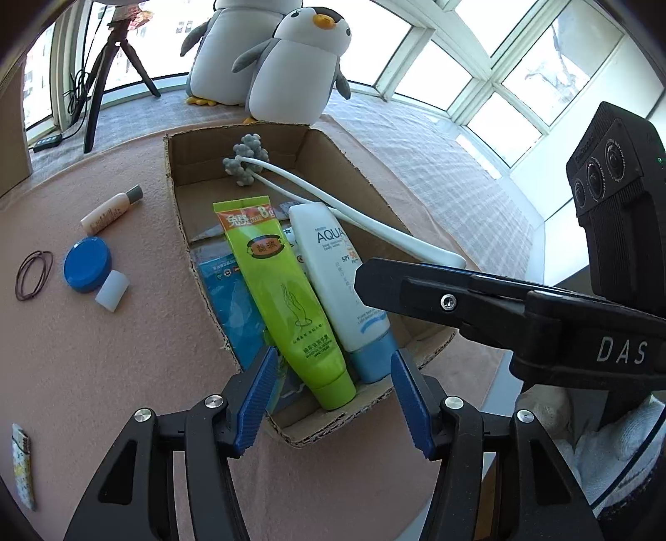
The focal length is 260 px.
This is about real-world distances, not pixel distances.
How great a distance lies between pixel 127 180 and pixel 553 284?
0.874 metres

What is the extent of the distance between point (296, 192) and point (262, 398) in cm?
23.4

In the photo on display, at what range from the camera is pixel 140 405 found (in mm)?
124

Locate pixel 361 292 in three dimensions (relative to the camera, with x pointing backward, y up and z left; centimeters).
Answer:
(-9.9, -0.3, -1.1)

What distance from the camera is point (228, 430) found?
6.5 centimetres

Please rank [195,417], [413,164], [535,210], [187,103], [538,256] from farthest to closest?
[535,210]
[538,256]
[413,164]
[187,103]
[195,417]

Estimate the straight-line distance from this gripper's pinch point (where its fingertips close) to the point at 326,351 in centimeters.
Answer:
3.4

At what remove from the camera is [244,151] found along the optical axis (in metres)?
0.206

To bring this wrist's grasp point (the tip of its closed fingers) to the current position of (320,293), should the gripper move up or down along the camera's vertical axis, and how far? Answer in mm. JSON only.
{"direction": "up", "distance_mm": 28}

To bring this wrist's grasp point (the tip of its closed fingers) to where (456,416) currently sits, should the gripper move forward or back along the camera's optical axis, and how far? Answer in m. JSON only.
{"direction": "back", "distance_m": 0.064}

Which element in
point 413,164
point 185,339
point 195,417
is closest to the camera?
point 195,417

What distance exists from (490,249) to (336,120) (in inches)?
15.48

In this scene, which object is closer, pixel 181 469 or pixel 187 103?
pixel 181 469

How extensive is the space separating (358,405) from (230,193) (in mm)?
224

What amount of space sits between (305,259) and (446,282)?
0.382ft

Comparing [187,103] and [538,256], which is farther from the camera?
[538,256]

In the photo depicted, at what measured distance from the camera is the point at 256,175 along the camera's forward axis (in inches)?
9.31

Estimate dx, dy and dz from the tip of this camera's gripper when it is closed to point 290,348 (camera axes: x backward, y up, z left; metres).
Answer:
(-0.023, -0.005, 0.027)

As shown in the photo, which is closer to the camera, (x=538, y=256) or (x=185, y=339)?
(x=185, y=339)

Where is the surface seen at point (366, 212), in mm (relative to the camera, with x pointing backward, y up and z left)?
(-243, 70, -31)

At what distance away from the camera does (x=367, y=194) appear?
9.29 inches

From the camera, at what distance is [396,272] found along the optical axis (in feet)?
0.296

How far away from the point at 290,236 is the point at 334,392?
116mm

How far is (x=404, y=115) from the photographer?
68.7 centimetres

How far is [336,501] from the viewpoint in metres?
0.142

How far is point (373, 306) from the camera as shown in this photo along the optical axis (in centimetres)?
9.6

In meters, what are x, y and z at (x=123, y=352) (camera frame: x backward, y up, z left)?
(-0.134, -0.049, 0.152)
